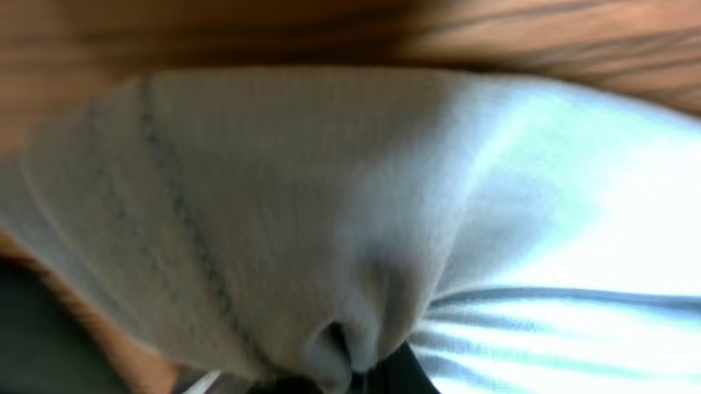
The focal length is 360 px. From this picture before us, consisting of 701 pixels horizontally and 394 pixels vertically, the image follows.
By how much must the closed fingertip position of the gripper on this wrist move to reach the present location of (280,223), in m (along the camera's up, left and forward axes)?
(0.028, 0.014, -0.020)

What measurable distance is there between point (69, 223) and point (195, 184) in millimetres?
33

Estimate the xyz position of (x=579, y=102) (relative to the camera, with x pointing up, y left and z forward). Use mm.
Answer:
(17, -40, 61)

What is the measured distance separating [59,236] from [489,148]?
97 mm

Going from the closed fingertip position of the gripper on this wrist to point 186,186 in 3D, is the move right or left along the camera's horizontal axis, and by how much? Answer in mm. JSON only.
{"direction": "left", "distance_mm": 33}

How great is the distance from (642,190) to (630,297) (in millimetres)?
43

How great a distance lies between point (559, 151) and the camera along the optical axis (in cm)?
6.8

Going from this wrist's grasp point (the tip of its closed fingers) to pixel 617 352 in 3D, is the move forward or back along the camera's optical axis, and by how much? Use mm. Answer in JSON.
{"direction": "forward", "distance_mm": 25}

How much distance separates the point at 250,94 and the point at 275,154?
1.2cm

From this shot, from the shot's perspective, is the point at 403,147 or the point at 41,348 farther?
the point at 41,348

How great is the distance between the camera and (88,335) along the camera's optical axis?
118 mm

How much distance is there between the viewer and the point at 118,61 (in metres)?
0.06

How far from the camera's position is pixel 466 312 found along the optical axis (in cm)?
10.2

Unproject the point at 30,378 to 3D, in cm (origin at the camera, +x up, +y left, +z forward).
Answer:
(-6.0, 10.6, 11.7)

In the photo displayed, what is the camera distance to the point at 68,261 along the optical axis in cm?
8.8

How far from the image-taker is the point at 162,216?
7.7 cm

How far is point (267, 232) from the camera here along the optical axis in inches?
3.03

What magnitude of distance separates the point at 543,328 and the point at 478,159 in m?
0.07

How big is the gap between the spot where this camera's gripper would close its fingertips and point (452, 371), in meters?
0.05

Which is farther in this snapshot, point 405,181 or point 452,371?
point 452,371

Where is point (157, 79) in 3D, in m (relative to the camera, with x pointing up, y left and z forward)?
(0.021, 0.034, 0.061)

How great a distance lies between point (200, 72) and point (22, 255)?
0.08 meters

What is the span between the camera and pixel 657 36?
0.06 meters

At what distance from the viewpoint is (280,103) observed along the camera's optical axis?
62 mm
